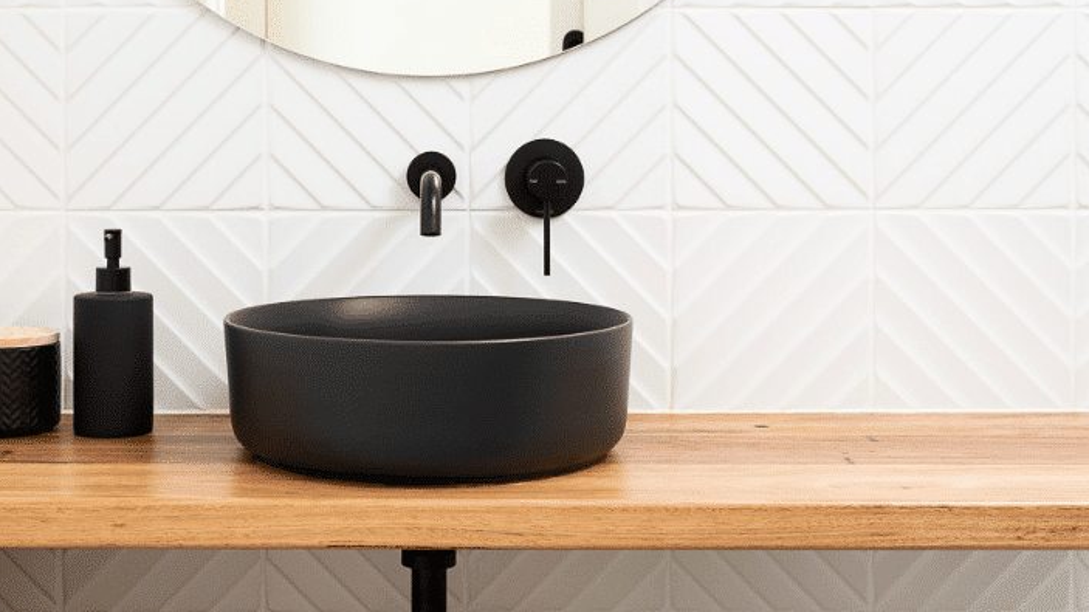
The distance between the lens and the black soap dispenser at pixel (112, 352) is 157.2 cm.
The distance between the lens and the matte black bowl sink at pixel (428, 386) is 137.7 cm.
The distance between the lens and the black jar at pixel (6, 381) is 157.4 cm.
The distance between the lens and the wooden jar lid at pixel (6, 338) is 159.3 cm.
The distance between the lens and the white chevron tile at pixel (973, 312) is 172.8 cm.
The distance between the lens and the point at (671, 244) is 172.8 cm.
